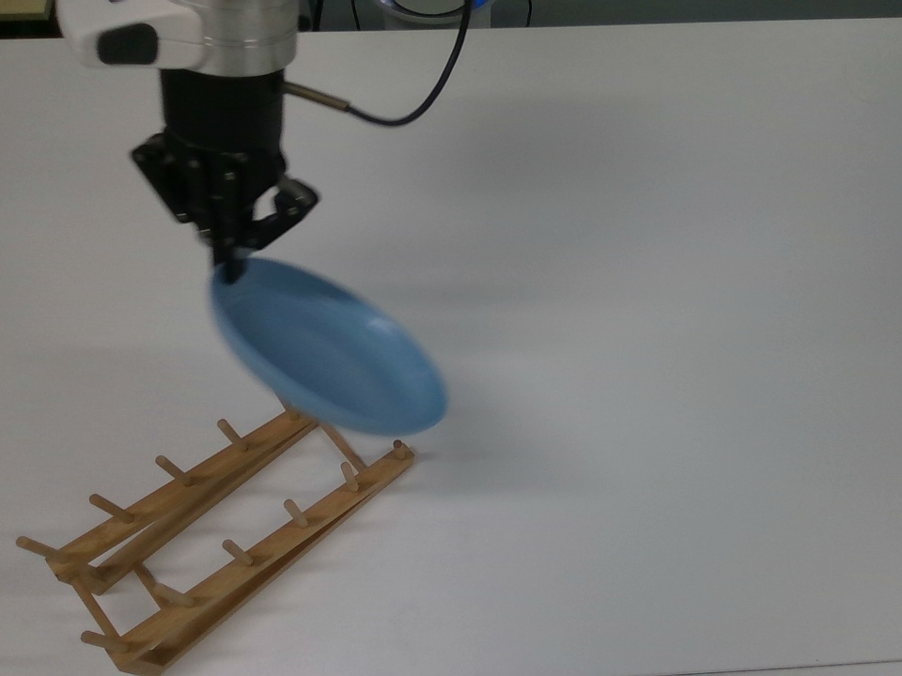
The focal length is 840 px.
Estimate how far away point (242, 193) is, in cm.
56.2
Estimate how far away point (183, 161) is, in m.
0.549
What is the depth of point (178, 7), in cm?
44.8
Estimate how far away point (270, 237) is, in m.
0.578
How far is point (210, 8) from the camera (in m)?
0.452
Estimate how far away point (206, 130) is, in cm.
50.7
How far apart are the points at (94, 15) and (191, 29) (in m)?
0.048
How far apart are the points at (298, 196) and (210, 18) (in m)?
0.134
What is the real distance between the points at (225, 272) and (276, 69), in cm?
16.4
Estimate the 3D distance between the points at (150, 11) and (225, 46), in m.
0.041
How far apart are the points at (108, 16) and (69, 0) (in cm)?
3.1
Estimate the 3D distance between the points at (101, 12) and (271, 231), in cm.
17.2
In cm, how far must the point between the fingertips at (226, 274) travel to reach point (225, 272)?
1.7
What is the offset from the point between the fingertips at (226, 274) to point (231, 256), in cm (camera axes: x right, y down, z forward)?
1.1, -1.1, -2.3
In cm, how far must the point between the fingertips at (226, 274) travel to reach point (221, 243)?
3.0
